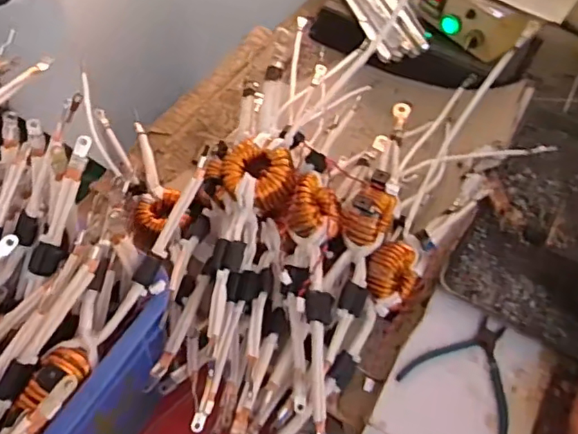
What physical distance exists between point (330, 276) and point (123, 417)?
11.12 inches

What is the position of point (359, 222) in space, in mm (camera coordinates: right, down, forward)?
(83, 7, 634)

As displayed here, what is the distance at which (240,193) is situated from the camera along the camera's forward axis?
0.56 metres

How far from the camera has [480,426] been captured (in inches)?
23.19

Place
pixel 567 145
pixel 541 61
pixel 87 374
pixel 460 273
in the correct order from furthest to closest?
pixel 541 61 > pixel 567 145 > pixel 460 273 > pixel 87 374

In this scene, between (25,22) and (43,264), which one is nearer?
(43,264)

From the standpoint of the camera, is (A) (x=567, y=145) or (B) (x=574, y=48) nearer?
(A) (x=567, y=145)

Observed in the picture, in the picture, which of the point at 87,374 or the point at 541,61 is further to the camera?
the point at 541,61

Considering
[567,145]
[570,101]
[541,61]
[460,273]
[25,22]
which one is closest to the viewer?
[460,273]

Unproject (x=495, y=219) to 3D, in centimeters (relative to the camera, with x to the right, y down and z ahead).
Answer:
(28.6, 0.3, 74.4)

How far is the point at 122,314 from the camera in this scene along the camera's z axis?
19.89 inches

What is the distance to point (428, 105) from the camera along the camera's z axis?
2.816 ft

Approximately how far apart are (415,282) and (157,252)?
0.31 m

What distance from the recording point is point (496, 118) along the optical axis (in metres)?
0.80

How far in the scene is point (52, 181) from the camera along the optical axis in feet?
1.73

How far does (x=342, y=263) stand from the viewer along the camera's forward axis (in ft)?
2.05

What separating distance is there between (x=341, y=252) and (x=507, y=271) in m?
0.23

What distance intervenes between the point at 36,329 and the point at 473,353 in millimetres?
474

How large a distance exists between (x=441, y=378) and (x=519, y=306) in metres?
0.14

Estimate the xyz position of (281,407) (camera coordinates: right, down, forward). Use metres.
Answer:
(-0.008, 0.209, 0.591)

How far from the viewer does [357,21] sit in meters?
0.93

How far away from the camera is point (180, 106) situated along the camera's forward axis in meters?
0.85

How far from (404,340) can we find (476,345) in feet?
0.28
